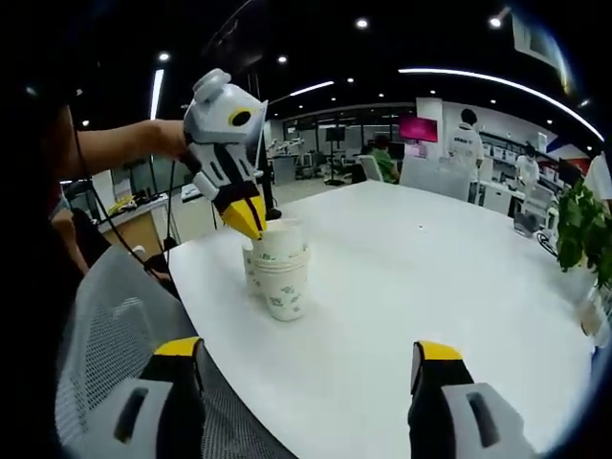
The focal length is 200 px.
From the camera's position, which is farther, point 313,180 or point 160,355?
point 313,180

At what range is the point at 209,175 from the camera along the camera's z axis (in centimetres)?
18.5

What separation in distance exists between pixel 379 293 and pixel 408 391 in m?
0.177

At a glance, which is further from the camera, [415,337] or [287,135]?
[287,135]

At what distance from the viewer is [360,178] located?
165.44 inches

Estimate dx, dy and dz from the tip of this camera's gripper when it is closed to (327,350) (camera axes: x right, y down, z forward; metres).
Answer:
(0.015, 0.075, 0.101)

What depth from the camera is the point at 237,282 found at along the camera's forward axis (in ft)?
1.205

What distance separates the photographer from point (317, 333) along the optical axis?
25.5cm

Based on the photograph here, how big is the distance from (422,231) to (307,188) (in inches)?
157.13

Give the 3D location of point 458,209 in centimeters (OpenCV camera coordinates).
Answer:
(67.5, -16.2, 70.1)

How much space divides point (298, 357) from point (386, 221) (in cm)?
49.9

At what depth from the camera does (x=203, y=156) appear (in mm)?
184

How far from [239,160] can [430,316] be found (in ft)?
1.142

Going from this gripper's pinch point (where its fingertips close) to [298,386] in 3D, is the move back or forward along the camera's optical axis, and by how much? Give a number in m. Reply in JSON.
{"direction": "forward", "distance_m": 0.057}

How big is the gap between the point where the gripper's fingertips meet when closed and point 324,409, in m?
0.117

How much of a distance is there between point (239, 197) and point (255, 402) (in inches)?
8.88

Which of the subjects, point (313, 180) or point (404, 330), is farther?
point (313, 180)

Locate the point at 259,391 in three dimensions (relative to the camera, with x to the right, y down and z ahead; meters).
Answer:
(-0.052, 0.162, 0.179)

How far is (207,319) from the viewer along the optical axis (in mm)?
282

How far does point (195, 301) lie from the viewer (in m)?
0.320

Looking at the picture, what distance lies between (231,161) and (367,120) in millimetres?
5483

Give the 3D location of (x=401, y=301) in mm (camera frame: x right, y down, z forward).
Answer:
(152, 89, 291)

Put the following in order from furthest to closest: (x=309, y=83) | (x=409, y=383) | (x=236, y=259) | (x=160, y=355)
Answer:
(x=309, y=83), (x=236, y=259), (x=409, y=383), (x=160, y=355)

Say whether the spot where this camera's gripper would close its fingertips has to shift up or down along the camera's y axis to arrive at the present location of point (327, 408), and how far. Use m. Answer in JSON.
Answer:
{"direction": "down", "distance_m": 0.112}

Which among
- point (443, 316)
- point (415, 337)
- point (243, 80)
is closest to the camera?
point (415, 337)

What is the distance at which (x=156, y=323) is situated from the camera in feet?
0.699

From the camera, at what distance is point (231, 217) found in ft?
0.659
